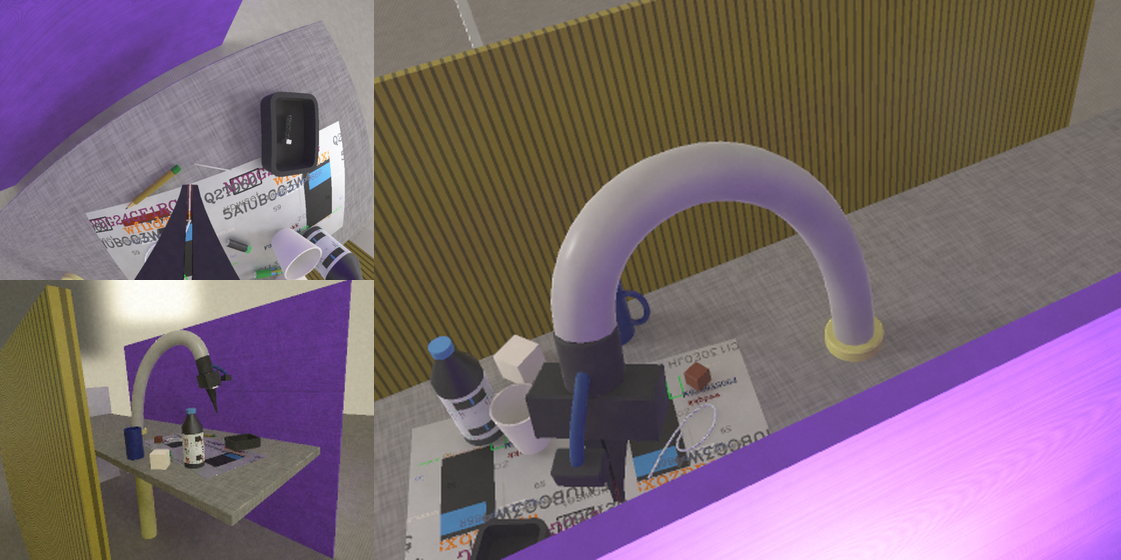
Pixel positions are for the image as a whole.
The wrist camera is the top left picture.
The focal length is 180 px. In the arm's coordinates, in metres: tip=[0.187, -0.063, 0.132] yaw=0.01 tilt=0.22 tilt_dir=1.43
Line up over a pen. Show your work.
Pen: pixel (155, 185)
Going straight down, the gripper lands at: (188, 159)
Gap right in the picture ~ -0.047 m
Gap up in the picture ~ -0.039 m
Picture right, in the arm's axes = (cos(yaw), sin(yaw)) = (cos(0.01), sin(0.01)) = (1.000, 0.010)
Picture up, in the arm's axes = (-sin(yaw), cos(yaw)) = (-0.010, 1.000)
Move = gap right * picture right + gap up * picture up = -0.047 * (1.000, 0.010) + (-0.039) * (-0.010, 1.000) = (-0.047, -0.039) m
New position = tip + move = (0.187, -0.063) + (-0.047, -0.039) = (0.140, -0.102) m
Length of the move = sqrt((-0.047)**2 + (-0.039)**2) = 0.061 m
Lined up before moving (within 0.02 m)? 0.061 >= 0.02, so no
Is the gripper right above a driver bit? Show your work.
Driver bit: pixel (212, 167)
Going straight down, the gripper lands at: (188, 159)
Gap right in the picture ~ 0.036 m
Gap up in the picture ~ -0.011 m
Picture right, in the arm's axes = (cos(yaw), sin(yaw)) = (cos(0.01), sin(0.01)) = (1.000, 0.010)
Picture up, in the arm's axes = (-sin(yaw), cos(yaw)) = (-0.010, 1.000)
Move = gap right * picture right + gap up * picture up = 0.036 * (1.000, 0.010) + (-0.011) * (-0.010, 1.000) = (0.036, -0.011) m
New position = tip + move = (0.187, -0.063) + (0.036, -0.011) = (0.223, -0.074) m
Length of the move = sqrt(0.036**2 + (-0.011)**2) = 0.038 m
Lined up (within 0.02 m)? 0.038 >= 0.02, so no
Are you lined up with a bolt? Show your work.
Bolt: pixel (287, 130)
Going straight down, the gripper lands at: (188, 159)
Gap right in the picture ~ 0.150 m
Gap up in the picture ~ 0.045 m
Picture right, in the arm's axes = (cos(yaw), sin(yaw)) = (cos(0.01), sin(0.01)) = (1.000, 0.010)
Picture up, in the arm's axes = (-sin(yaw), cos(yaw)) = (-0.010, 1.000)
Move = gap right * picture right + gap up * picture up = 0.150 * (1.000, 0.010) + 0.045 * (-0.010, 1.000) = (0.150, 0.046) m
New position = tip + move = (0.187, -0.063) + (0.150, 0.046) = (0.337, -0.017) m
Length of the move = sqrt(0.150**2 + 0.046**2) = 0.157 m
Lined up (within 0.02 m)? 0.157 >= 0.02, so no
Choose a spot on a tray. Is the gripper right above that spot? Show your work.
Tray: pixel (300, 133)
Going straight down, the gripper lands at: (188, 159)
Gap right in the picture ~ 0.184 m
Gap up in the picture ~ 0.041 m
Picture right, in the arm's axes = (cos(yaw), sin(yaw)) = (cos(0.01), sin(0.01)) = (1.000, 0.010)
Picture up, in the arm's axes = (-sin(yaw), cos(yaw)) = (-0.010, 1.000)
Move = gap right * picture right + gap up * picture up = 0.184 * (1.000, 0.010) + 0.041 * (-0.010, 1.000) = (0.184, 0.043) m
New position = tip + move = (0.187, -0.063) + (0.184, 0.043) = (0.371, -0.020) m
Length of the move = sqrt(0.184**2 + 0.043**2) = 0.189 m
Lined up (within 0.02 m)? 0.189 >= 0.02, so no
